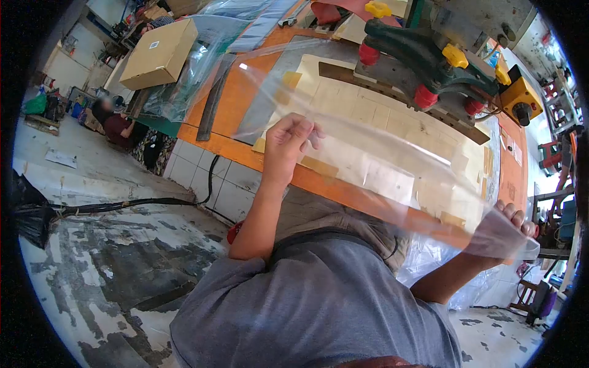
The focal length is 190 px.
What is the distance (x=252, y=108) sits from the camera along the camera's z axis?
1.462 ft

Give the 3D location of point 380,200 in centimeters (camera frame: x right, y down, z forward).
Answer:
(16.6, 4.5, 37.1)

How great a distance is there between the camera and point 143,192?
82.8cm

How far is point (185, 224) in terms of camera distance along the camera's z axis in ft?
2.950

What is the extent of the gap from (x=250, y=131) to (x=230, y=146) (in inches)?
2.52

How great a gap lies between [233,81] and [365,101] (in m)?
0.371

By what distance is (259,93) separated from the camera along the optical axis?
0.453 m

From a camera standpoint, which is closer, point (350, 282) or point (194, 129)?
point (350, 282)

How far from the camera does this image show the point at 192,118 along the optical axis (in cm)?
47.5

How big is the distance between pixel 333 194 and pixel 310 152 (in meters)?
0.100

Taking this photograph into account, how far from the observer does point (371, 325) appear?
16.1 centimetres

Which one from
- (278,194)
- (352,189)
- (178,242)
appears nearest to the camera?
(278,194)

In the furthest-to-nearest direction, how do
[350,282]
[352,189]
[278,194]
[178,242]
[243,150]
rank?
[178,242]
[243,150]
[352,189]
[278,194]
[350,282]

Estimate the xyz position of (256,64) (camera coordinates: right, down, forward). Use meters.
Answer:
(-0.133, -0.339, 0.472)

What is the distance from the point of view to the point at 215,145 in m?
0.449

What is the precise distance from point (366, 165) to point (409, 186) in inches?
4.27

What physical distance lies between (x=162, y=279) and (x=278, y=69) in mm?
711

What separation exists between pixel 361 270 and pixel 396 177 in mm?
203

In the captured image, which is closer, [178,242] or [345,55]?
[345,55]

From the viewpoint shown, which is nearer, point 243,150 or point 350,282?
point 350,282

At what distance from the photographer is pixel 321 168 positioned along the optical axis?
1.300 feet

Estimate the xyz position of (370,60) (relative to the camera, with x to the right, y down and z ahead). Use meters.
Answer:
(0.119, -0.205, 0.262)

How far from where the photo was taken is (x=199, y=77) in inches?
19.61
